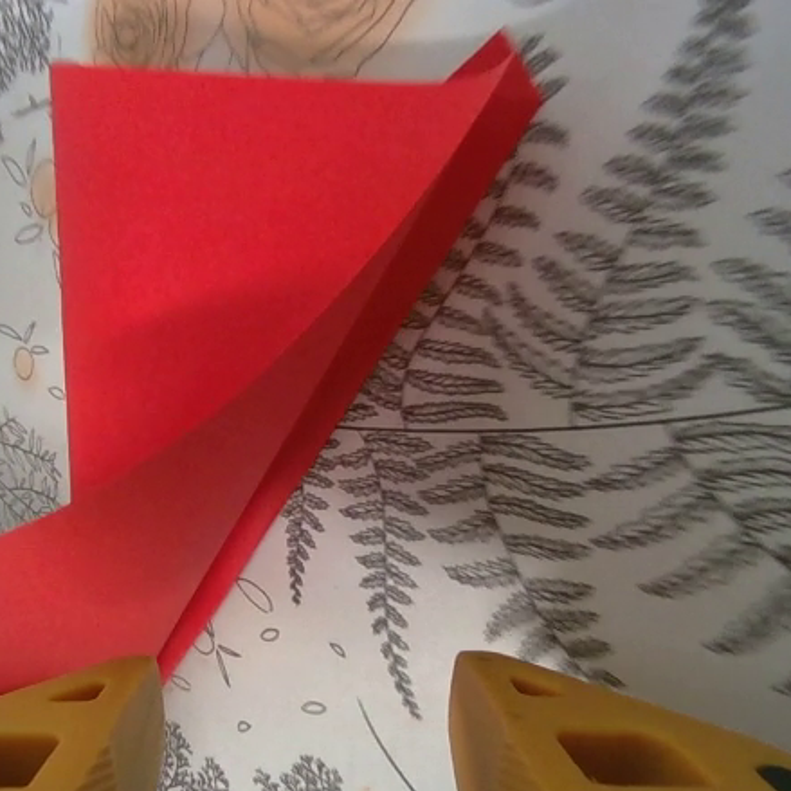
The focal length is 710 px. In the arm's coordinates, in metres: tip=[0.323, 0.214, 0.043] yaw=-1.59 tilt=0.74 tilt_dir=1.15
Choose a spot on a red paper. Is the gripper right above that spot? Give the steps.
Red paper: pixel (258, 226)
Going straight down, the gripper lands at: (415, 619)
Gap right in the image ≈ -0.023 m
Gap up in the image ≈ 0.062 m
Image right, in the arm's axes = (cos(yaw), sin(yaw)) = (cos(-1.59), sin(-1.59)) = (-0.019, -1.000)
Image up, in the arm's axes = (-sin(yaw), cos(yaw)) = (1.000, -0.019)
Move = gap right · image right + gap up · image up = -0.023 · (-0.019, -1.000) + 0.062 · (1.000, -0.019) = (0.062, 0.022) m
Target = tip + move = (0.323, 0.214) + (0.062, 0.022) = (0.385, 0.236) m
Length of the move = √(0.062² + 0.022²) = 0.066 m
Lined up (within 0.02 m)? 0.066 ≥ 0.02, so no
